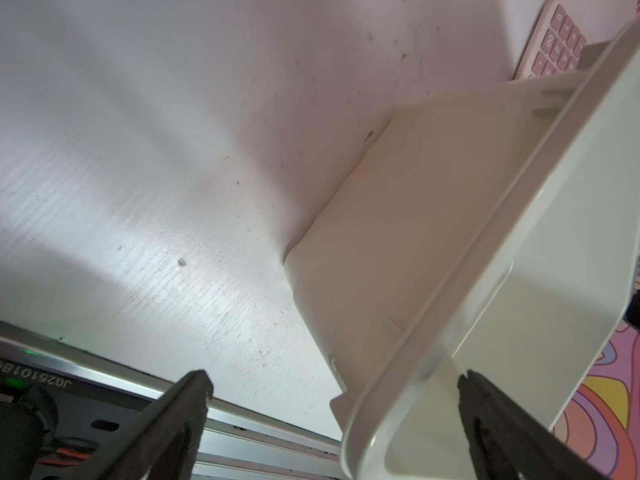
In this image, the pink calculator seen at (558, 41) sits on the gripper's right.
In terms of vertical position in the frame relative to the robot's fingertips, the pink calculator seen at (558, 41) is further up.
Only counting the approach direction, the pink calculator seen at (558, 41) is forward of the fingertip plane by 0.287 meters.
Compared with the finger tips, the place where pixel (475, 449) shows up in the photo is lower.
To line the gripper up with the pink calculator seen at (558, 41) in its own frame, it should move 0.247 meters to the right and 0.134 meters up.
